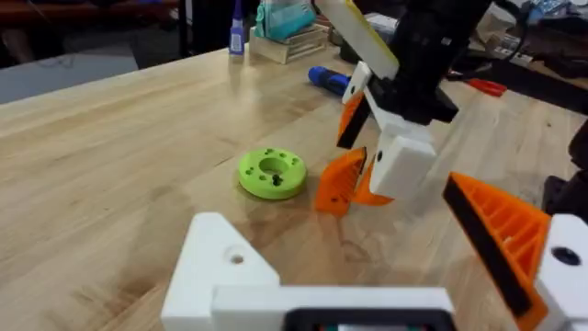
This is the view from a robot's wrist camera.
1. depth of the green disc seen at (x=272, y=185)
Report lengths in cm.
40.0 cm
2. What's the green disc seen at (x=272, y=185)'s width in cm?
8.4 cm
